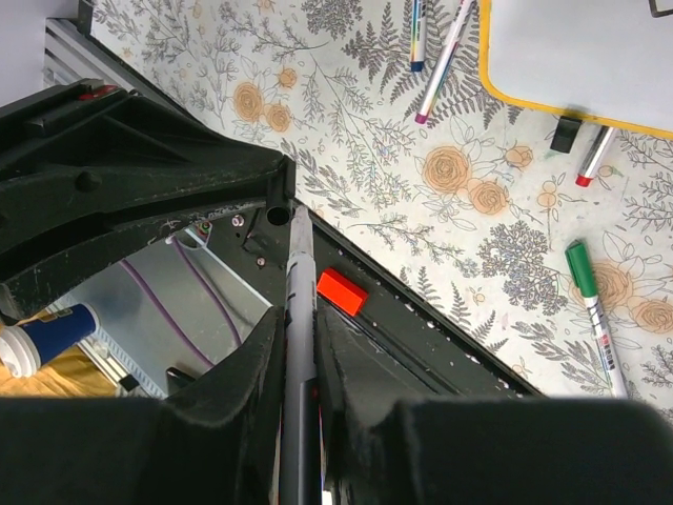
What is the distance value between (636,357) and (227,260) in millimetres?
420

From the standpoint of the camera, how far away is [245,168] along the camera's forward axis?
19.2cm

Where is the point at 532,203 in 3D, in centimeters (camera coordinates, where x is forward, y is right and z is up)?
(36.2, 15.1, 3.8)

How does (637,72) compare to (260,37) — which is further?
(260,37)

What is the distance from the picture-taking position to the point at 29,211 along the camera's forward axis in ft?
0.50

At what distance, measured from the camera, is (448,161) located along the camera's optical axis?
38.3 centimetres

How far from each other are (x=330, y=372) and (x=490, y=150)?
31.8cm

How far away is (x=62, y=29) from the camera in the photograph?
58.2 cm

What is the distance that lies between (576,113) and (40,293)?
0.32 metres

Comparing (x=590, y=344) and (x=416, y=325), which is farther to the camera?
(x=416, y=325)

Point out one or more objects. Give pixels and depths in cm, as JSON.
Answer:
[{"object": "marker", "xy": [300, 284], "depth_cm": 14.5}]

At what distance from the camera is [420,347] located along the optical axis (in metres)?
0.46

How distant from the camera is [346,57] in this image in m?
0.40

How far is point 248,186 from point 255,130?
296mm

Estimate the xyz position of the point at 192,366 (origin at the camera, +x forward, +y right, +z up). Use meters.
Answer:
(0.689, -0.223, -0.177)

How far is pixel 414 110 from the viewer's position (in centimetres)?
38.3

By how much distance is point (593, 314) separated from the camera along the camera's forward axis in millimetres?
360

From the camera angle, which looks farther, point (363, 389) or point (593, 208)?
point (593, 208)
